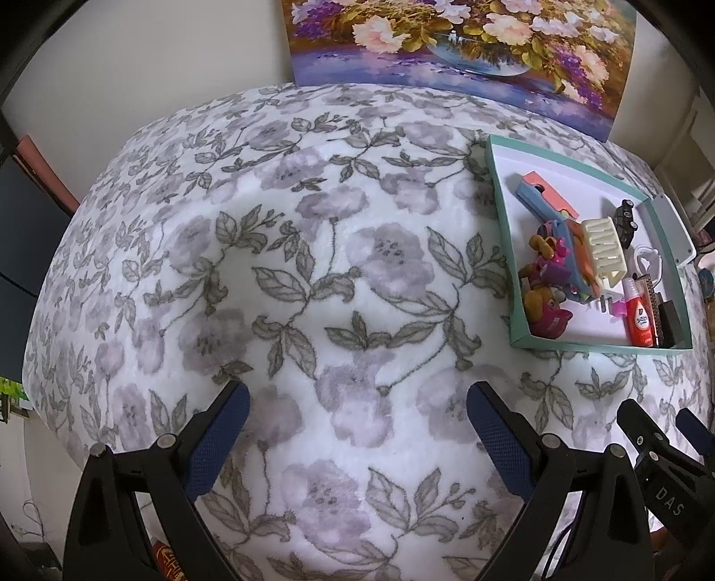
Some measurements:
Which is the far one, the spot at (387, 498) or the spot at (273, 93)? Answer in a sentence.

As for the spot at (387, 498) and the spot at (273, 93), the farther away is the spot at (273, 93).

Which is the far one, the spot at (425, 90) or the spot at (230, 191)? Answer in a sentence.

As for the spot at (425, 90) and the spot at (230, 191), the farther away is the spot at (425, 90).

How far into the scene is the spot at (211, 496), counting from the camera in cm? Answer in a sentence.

The z-distance from the camera to the spot at (211, 496) is 16.0 cm.

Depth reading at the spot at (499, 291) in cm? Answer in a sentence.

The camera is separated from the spot at (499, 291) by 20.6 cm.

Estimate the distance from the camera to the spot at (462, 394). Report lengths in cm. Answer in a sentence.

The camera sees the spot at (462, 394) at a depth of 18.1 cm.

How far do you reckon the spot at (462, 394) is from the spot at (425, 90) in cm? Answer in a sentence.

Between the spot at (462, 394) and the spot at (425, 90), the distance is 44.0 cm.

